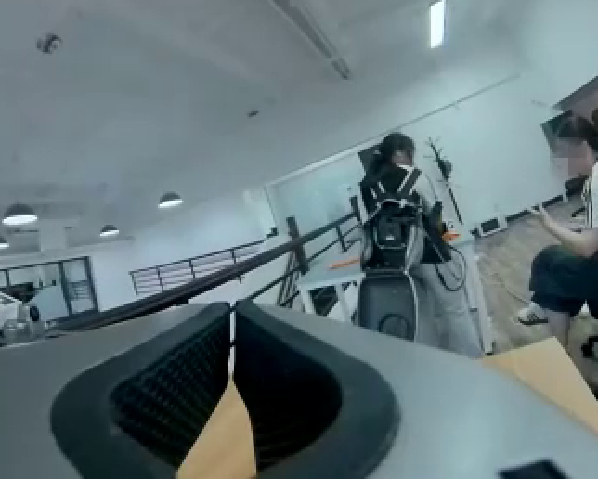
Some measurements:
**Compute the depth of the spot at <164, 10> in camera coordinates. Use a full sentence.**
From where the picture was taken, the spot at <164, 10> is about 1.97 metres away.

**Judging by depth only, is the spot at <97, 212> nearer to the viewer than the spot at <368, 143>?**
No

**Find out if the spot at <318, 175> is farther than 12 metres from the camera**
No

